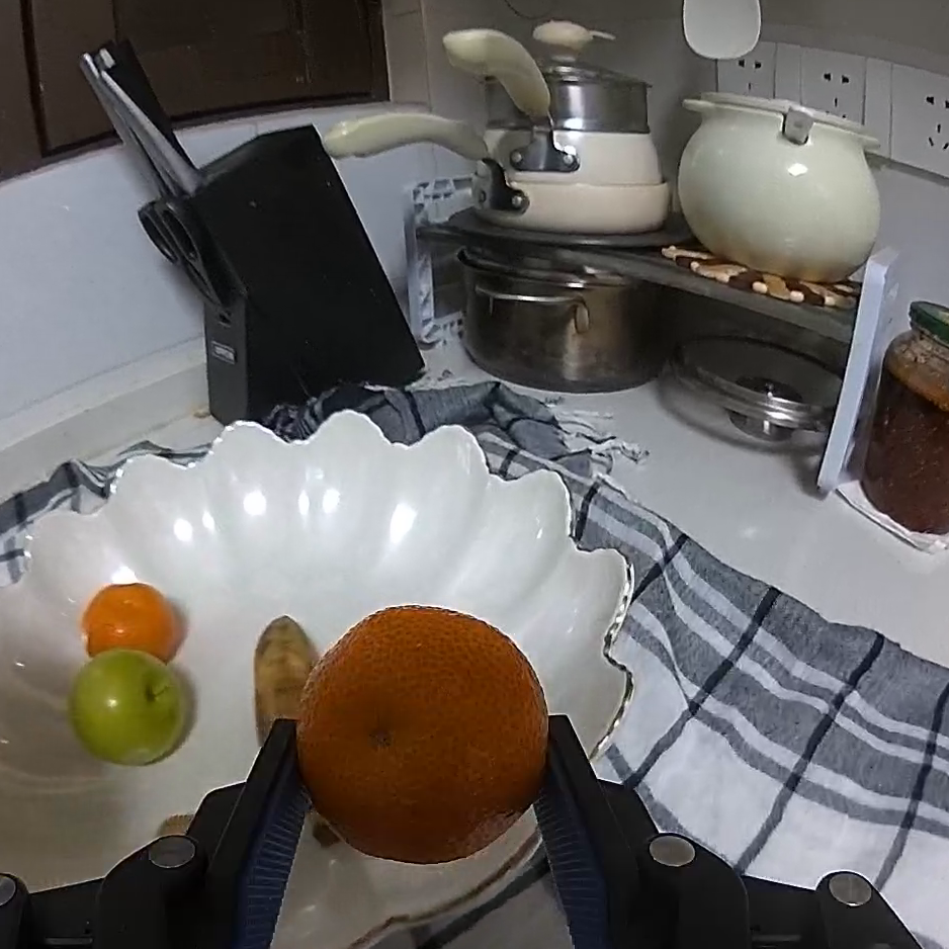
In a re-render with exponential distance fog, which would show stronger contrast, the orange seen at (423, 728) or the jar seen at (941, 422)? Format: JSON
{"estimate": "the orange"}
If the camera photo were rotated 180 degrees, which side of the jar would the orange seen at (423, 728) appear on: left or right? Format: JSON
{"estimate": "right"}
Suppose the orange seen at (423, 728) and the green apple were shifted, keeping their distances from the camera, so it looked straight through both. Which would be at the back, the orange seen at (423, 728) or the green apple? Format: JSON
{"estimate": "the green apple"}
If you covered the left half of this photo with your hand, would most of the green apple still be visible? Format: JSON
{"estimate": "no"}
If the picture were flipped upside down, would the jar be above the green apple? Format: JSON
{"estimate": "no"}
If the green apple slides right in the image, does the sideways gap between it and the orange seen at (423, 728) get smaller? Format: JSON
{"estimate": "yes"}
